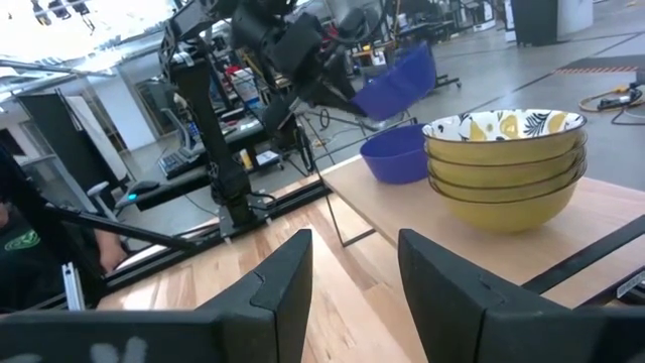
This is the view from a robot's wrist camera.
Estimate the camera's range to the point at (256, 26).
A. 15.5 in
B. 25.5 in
A. 15.5 in
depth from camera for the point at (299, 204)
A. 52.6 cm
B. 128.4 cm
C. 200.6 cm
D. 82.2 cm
D. 82.2 cm
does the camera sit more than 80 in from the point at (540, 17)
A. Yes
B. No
A. Yes
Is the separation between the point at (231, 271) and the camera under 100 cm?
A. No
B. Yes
B. Yes
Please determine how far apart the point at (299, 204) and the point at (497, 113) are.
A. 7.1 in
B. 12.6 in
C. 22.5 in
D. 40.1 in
C. 22.5 in
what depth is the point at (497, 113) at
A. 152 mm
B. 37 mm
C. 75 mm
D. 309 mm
D. 309 mm
